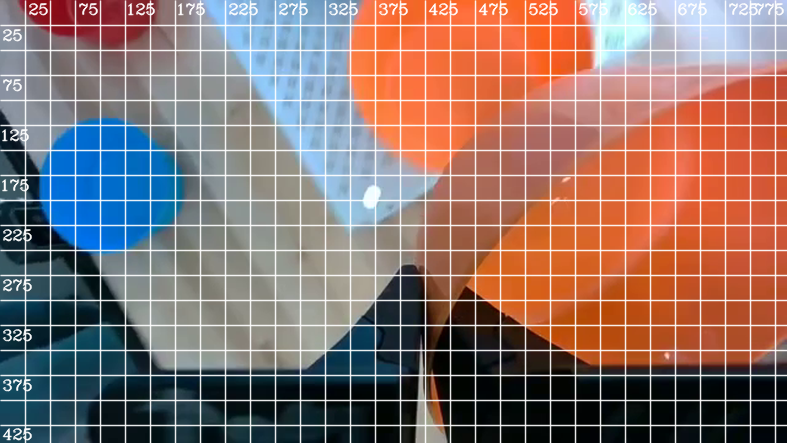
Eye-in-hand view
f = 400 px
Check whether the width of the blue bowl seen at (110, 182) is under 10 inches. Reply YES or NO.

YES

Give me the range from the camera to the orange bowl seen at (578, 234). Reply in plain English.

The orange bowl seen at (578, 234) is at a depth of 5.4 inches.

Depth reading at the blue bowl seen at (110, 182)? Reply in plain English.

From the lens, the blue bowl seen at (110, 182) is about 15.3 inches away.

